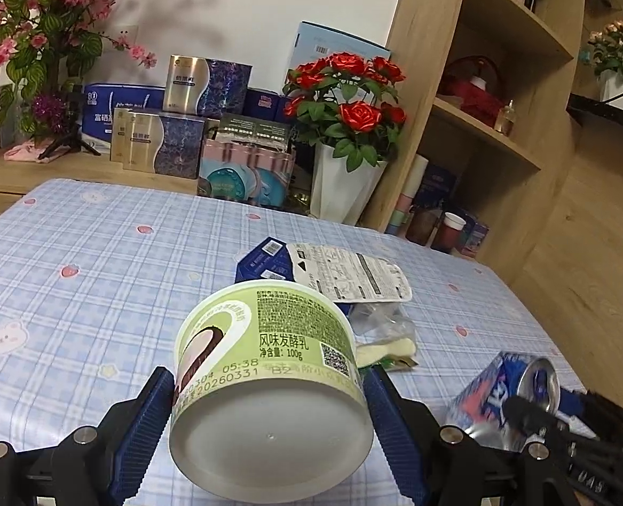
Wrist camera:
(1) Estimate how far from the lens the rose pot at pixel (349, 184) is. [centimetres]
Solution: 74.1 cm
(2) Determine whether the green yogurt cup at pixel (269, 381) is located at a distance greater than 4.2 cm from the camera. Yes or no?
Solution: yes
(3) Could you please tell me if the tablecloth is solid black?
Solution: No, it isn't.
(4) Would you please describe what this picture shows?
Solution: A black gripper holds a green and white cup over a blue checked tablecloth, with a can and some packaging nearby and flowers, boxes and wooden shelves behind.
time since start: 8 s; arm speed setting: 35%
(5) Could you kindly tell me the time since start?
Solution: 8 s
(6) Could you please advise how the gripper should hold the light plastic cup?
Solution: Gently, without squeezing hard.
